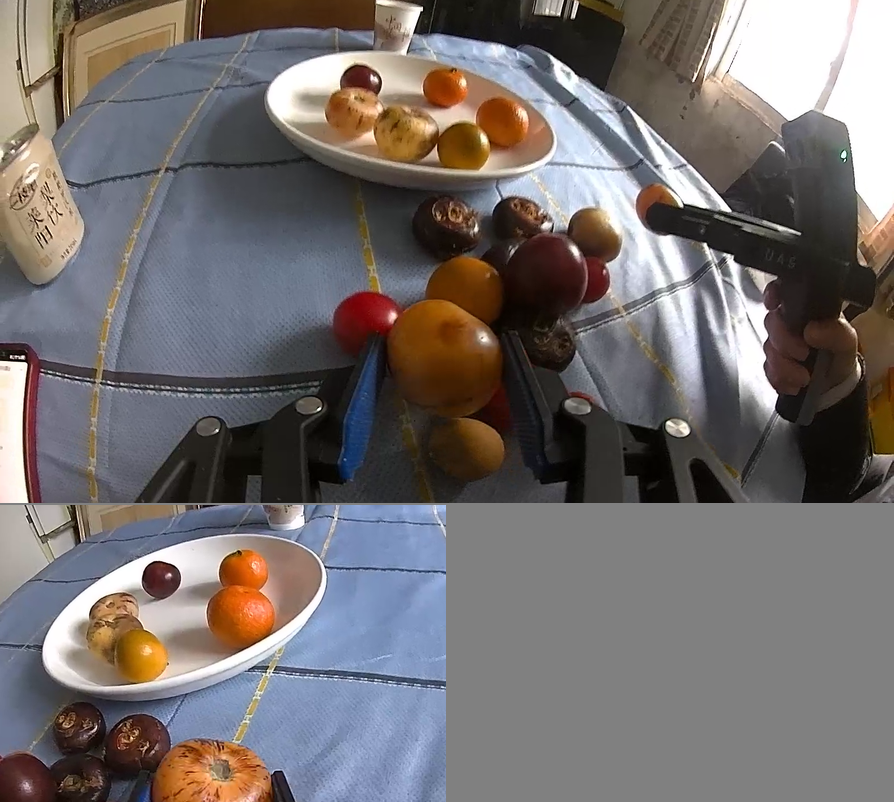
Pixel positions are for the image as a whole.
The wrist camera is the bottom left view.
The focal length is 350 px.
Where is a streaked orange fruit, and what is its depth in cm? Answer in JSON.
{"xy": [212, 798], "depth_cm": 10.2}
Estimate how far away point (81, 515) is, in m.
1.441
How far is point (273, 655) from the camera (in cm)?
25.2
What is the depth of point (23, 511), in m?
1.256
